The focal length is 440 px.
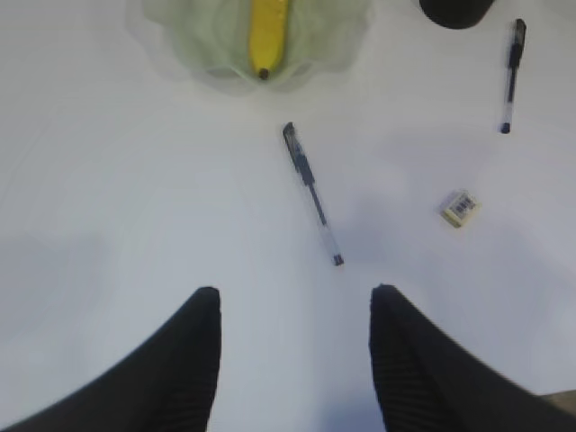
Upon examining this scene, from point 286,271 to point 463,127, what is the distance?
24.0cm

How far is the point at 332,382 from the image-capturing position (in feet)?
1.235

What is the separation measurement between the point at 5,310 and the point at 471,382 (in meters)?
0.408

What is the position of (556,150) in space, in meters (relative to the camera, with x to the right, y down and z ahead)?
(0.278, -0.052, 0.464)

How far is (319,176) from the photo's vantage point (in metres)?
0.435

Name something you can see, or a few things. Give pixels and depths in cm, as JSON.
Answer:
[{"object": "small eraser", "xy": [459, 207], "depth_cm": 42.3}]

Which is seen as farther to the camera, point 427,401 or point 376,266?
point 376,266

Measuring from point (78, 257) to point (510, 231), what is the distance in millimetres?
402

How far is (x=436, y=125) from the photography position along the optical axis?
18.25 inches

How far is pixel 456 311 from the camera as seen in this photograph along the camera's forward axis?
403 millimetres

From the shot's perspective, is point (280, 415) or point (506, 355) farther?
point (506, 355)

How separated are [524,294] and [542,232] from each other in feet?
0.217

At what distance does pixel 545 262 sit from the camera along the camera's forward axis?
16.70 inches

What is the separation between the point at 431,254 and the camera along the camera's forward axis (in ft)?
1.371

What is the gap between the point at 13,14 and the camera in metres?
0.470

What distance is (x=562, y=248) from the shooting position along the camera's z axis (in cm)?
43.0

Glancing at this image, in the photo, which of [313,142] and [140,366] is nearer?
[140,366]

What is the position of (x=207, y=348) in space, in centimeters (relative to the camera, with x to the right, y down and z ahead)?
(-1.9, 3.4, 10.3)
